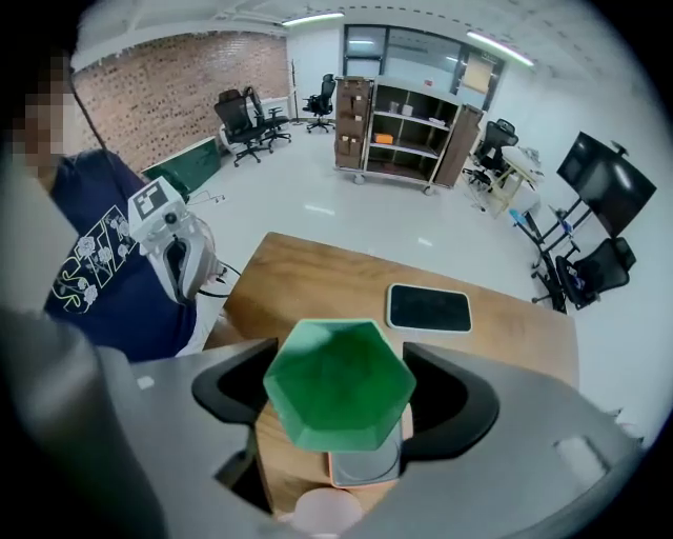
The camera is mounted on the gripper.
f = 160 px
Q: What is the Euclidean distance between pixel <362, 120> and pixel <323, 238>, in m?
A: ~1.11 m
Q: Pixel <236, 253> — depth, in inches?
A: ~46 in
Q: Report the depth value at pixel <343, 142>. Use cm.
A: ~131 cm
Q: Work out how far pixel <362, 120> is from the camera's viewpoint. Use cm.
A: ~108 cm
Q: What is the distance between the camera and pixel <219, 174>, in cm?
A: ~191 cm
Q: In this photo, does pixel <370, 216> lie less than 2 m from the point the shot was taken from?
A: yes
